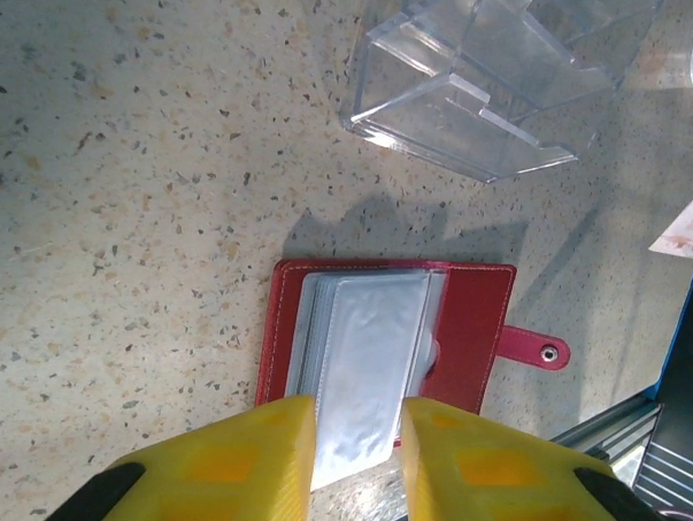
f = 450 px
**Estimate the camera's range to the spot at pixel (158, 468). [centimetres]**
6.3

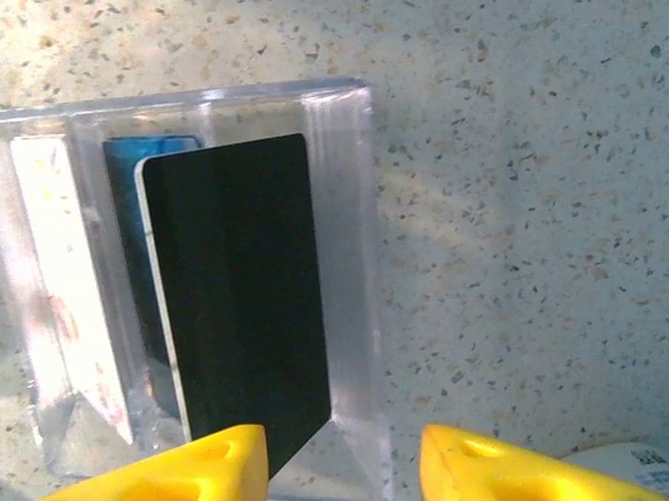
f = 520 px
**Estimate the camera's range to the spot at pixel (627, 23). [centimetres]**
15.1

